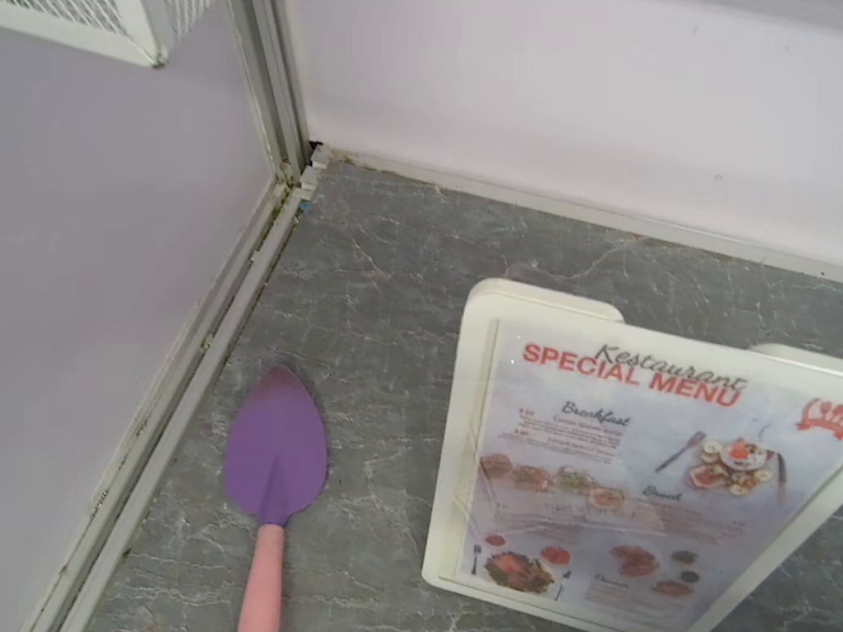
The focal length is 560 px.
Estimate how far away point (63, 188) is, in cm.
33.8
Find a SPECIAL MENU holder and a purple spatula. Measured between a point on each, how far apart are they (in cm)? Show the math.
SPECIAL MENU holder: pixel (647, 460), depth: about 24.3 cm
Purple spatula: pixel (274, 467), depth: about 39.1 cm
Difference in the image plane: about 20.5 cm
Depth difference = 39.1 - 24.3 = 14.8 cm
Straight-line distance = sqrt(difference in the image plane^2 + depth difference^2) = sqrt(20.5^2 + 14.8^2) = 25.3 cm
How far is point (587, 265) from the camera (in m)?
0.488
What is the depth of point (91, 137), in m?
0.350
